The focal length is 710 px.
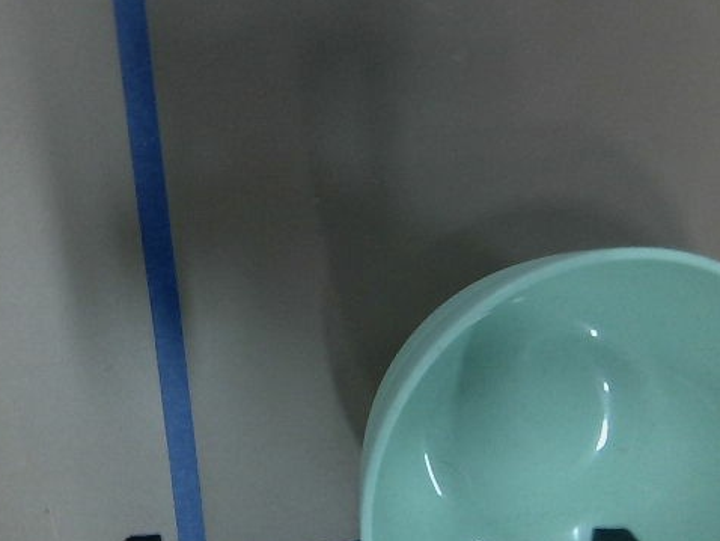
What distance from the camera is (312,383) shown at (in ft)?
0.82

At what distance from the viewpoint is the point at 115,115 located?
0.732ft

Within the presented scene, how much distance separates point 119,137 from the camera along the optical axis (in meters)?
0.23

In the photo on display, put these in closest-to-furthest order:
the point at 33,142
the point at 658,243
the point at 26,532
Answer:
the point at 33,142 → the point at 26,532 → the point at 658,243

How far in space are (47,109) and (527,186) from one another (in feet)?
0.53

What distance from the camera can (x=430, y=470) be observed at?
25.1 cm

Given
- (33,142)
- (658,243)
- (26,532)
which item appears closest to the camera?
(33,142)

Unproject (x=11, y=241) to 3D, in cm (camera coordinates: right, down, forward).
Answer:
(-11.4, -0.9, 22.5)

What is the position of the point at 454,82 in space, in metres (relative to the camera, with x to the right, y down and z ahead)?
(0.031, -0.063, 0.240)

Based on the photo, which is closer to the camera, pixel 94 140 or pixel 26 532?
pixel 94 140

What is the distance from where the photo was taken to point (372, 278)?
9.73 inches

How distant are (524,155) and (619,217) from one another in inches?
1.72

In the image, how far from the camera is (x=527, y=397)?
25.6cm

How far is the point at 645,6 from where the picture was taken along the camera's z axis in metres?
0.25

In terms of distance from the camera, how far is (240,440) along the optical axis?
0.817 feet

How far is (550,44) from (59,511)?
0.775 feet

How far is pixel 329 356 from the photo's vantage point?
25.0 cm

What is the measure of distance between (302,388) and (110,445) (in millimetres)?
70

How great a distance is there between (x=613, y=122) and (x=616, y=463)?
0.12m

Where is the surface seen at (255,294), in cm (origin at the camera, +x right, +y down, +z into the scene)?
(-3.6, 0.8, 24.1)

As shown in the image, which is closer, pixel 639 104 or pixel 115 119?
pixel 115 119

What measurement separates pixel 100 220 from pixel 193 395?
0.223ft
